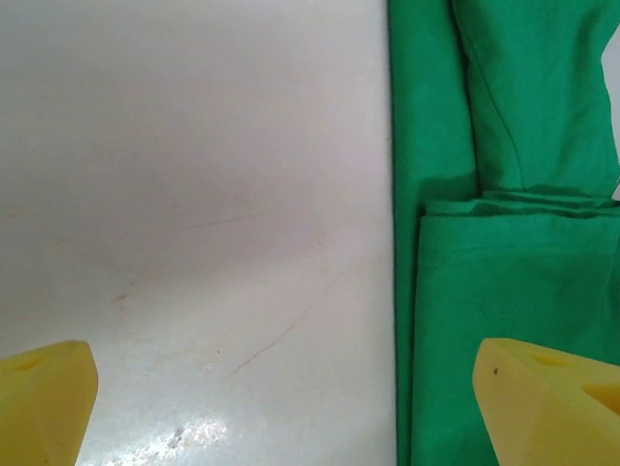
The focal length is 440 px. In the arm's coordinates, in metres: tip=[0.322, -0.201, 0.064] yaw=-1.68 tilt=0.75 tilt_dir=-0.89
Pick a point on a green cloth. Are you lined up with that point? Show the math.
Green cloth: at (501, 104)
Where the gripper would land, going straight down: (200, 321)
Offset right in the picture ≈ 0.146 m
Offset up in the picture ≈ 0.084 m
Picture right, in the arm's axes = (cos(yaw), sin(yaw)) = (cos(-1.68), sin(-1.68)) = (-0.109, -0.994)
Picture up, in the arm's axes = (-sin(yaw), cos(yaw)) = (0.994, -0.109)
Move = offset right × picture right + offset up × picture up = 0.146 × (-0.109, -0.994) + 0.084 × (0.994, -0.109) = (0.068, -0.154) m
New position = tip + move = (0.322, -0.201) + (0.068, -0.154) = (0.390, -0.355) m
Distance to move = √(0.068² + (-0.154)²) = 0.168 m
Lined up (within 0.02 m)? 0.168 ≥ 0.02, so no
